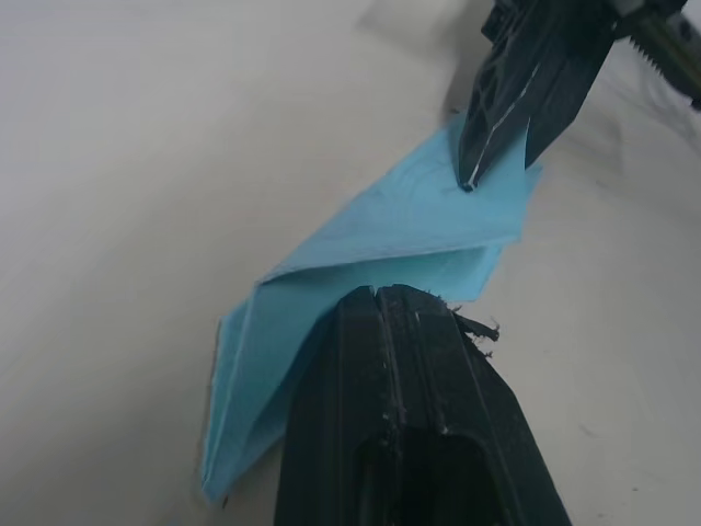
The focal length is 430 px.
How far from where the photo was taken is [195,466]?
2.97 inches

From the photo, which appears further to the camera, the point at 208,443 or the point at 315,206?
the point at 315,206

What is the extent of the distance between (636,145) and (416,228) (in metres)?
0.15

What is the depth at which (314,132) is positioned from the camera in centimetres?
13.9

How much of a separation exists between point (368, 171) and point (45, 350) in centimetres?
9.4

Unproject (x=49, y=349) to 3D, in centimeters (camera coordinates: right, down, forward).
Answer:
(-5.9, 1.7, 8.3)

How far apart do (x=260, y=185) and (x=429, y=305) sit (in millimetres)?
65

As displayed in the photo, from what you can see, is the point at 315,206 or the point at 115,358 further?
the point at 315,206

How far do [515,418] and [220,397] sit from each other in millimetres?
52

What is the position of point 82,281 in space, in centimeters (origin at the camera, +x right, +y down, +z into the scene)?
(-5.8, 0.4, 9.2)

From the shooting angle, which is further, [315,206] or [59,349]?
[315,206]

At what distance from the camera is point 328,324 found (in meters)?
0.08

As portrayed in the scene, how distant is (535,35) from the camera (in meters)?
0.13

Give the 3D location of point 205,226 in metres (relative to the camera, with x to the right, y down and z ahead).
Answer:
(-0.036, -0.009, 0.106)

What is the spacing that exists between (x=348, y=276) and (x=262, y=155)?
5.2 cm

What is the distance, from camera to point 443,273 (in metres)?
0.11

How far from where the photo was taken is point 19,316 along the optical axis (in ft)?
0.28

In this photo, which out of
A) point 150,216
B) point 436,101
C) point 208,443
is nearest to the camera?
point 208,443

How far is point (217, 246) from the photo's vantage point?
0.10 m

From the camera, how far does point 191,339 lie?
0.287 ft

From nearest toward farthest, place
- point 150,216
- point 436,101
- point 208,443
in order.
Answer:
point 208,443, point 150,216, point 436,101

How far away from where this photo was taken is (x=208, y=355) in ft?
0.28
